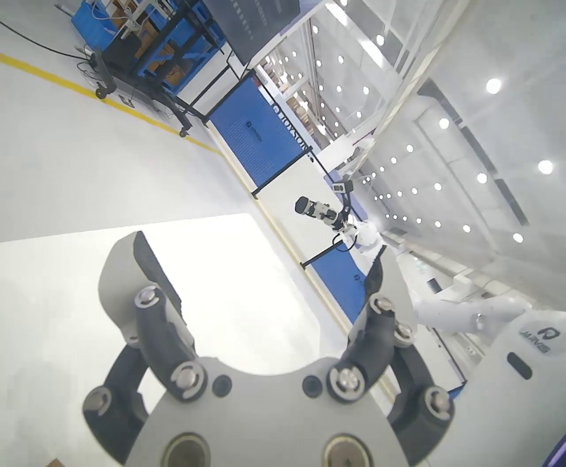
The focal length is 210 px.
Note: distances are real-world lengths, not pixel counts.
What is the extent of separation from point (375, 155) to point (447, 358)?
564.3 centimetres

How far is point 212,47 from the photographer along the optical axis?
7.796ft

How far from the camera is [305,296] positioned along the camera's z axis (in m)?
2.85

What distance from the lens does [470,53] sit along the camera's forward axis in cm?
301.7

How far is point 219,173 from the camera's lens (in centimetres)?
284.6

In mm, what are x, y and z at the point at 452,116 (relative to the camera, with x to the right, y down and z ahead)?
(3623, -2400, 3952)

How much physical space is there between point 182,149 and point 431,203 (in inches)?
252.48

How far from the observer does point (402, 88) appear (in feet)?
13.44

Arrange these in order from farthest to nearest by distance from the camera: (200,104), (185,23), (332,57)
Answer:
(332,57) > (200,104) > (185,23)

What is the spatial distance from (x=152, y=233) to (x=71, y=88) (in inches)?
70.25

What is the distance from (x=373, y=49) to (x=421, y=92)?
4.453ft

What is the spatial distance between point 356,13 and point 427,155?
3.45 meters

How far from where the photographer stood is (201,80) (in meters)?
2.79

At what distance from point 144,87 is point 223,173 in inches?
51.64

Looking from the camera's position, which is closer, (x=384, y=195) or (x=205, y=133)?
(x=205, y=133)

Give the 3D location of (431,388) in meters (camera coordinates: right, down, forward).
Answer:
(0.052, 0.049, 0.064)

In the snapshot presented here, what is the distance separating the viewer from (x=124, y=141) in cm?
150.3

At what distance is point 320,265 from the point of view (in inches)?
136.59

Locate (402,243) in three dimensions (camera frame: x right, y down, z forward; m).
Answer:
(4.109, 0.174, 6.492)

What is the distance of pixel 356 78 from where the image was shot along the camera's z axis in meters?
5.22

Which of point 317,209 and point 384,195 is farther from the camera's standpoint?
point 384,195

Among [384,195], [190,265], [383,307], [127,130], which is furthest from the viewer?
[384,195]
